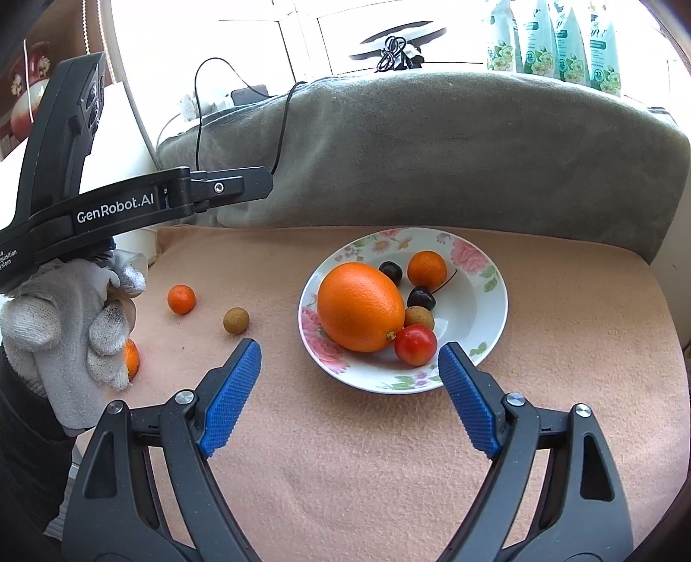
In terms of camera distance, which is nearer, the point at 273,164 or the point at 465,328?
the point at 465,328

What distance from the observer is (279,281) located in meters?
0.31

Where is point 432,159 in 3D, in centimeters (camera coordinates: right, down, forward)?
(8.3, -11.0, 23.3)

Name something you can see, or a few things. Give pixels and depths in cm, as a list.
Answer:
- floral plate [488, 337]: 17.0 cm
- peach cloth [346, 476]: 14.3 cm
- orange fruit [132, 359]: 23.8 cm

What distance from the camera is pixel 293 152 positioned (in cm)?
28.9

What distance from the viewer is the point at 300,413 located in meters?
0.19

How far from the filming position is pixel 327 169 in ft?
0.89

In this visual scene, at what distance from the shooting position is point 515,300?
213 mm

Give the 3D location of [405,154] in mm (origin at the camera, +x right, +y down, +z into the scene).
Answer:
(57, -115, 237)

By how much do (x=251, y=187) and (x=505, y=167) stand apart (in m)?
0.23

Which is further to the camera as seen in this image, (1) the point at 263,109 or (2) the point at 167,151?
(2) the point at 167,151

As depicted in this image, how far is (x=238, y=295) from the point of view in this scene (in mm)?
313

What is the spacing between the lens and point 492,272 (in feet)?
0.69

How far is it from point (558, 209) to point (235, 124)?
393 millimetres

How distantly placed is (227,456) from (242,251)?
288mm

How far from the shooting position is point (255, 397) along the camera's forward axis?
207 mm

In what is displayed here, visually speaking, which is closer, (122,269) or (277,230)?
(122,269)

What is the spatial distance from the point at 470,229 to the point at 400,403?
20.5 cm
